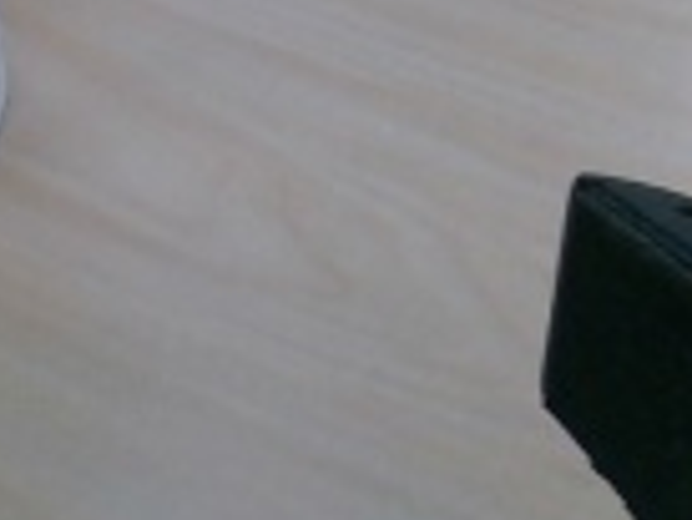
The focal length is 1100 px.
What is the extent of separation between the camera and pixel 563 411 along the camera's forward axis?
0.361 ft

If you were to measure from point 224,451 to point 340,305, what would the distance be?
39 millimetres

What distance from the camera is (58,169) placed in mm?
231

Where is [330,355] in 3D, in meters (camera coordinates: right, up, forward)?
(-0.004, -0.018, 0.210)

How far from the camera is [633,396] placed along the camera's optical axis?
9.8 cm

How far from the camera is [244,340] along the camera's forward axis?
0.209 m

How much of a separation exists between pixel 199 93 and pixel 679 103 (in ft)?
0.345

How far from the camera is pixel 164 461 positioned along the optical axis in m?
0.192

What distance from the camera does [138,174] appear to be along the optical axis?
9.15 inches

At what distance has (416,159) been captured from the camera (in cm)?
24.4

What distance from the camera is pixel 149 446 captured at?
19.3cm

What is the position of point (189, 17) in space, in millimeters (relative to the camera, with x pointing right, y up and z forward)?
(-38, 59, 266)

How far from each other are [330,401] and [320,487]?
0.055 ft

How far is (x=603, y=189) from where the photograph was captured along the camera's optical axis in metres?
0.101

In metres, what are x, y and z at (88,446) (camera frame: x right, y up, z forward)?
(-0.045, -0.033, 0.191)
